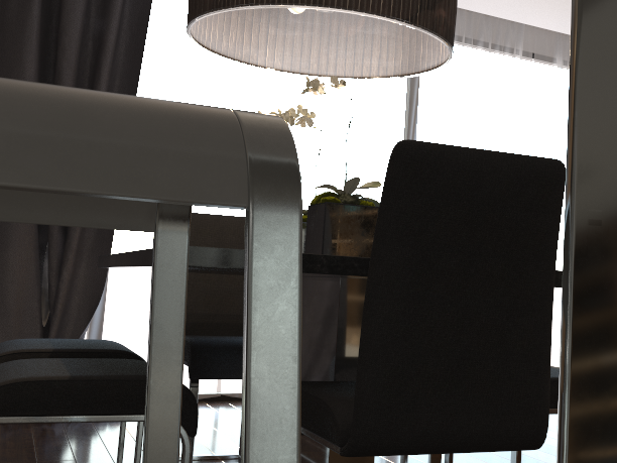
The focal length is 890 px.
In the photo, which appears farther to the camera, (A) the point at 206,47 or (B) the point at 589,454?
(A) the point at 206,47

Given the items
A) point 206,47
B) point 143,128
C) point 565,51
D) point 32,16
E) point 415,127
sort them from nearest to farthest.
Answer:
point 143,128
point 206,47
point 32,16
point 415,127
point 565,51

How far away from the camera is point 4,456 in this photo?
364 centimetres

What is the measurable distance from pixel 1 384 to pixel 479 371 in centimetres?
94

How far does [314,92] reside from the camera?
7.72 feet

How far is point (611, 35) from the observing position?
457 millimetres

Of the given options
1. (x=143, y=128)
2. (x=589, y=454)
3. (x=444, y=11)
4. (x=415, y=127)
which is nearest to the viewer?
(x=589, y=454)

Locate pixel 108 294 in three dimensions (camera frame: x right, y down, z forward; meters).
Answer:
(-1.08, 0.34, 5.15)

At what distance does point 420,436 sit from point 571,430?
121 centimetres

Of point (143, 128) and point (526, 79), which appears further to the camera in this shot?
point (526, 79)

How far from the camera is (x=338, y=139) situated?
5.65 m

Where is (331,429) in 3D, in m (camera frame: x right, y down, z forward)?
(0.04, 0.36, 1.68)

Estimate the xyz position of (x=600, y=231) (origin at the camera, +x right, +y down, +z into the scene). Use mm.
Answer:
(152, 1, 449)

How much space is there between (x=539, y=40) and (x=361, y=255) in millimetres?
4563

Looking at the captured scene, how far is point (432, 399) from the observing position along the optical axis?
162 centimetres

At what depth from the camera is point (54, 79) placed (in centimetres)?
487

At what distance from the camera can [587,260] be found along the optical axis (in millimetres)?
446

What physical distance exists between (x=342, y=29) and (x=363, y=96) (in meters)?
3.31

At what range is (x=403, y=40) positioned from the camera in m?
2.56

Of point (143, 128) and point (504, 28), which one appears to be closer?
point (143, 128)

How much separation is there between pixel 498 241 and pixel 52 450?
2.66m

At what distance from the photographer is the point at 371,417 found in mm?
1588

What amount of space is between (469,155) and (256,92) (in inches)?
158
